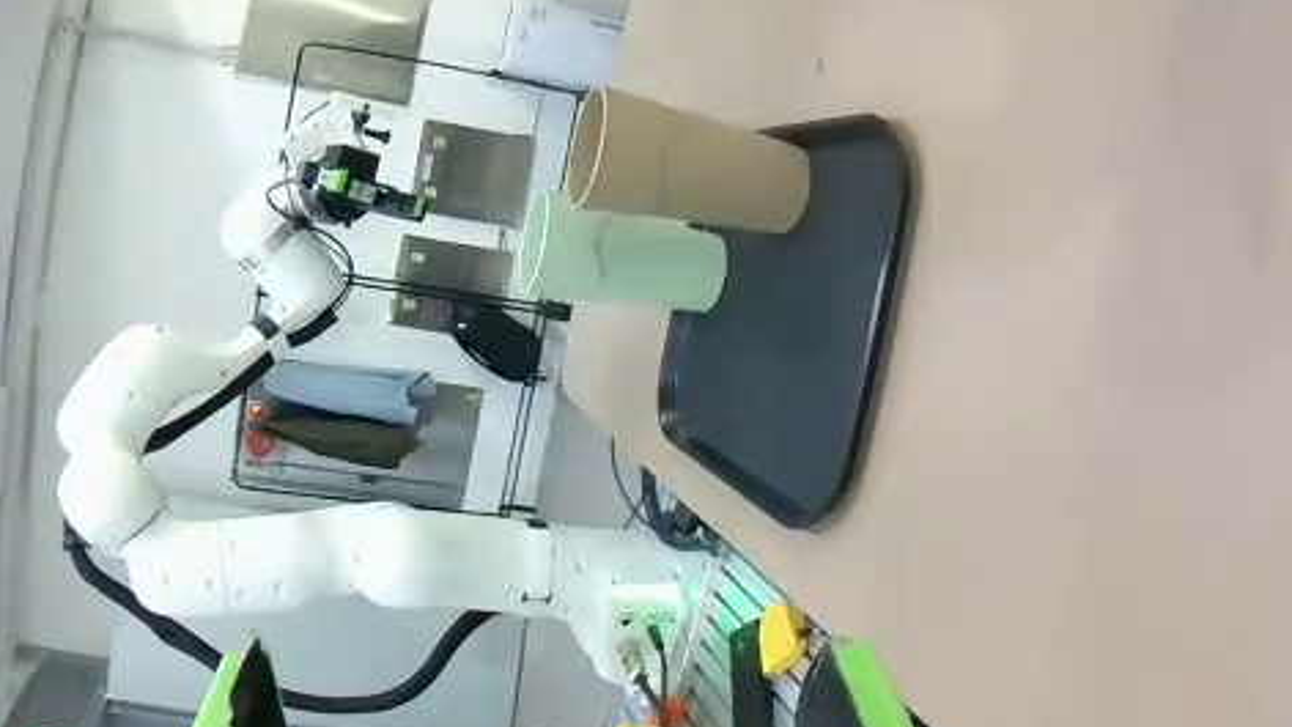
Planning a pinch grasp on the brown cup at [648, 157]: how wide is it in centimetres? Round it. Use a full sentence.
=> Edge to edge, the brown cup at [648, 157] spans 7 cm.
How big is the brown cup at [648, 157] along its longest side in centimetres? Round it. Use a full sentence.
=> The longest measurement of the brown cup at [648, 157] is around 17 cm.
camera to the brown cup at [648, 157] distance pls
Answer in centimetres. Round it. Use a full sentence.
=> Relative to the camera, the brown cup at [648, 157] sits at a depth of 63 cm.
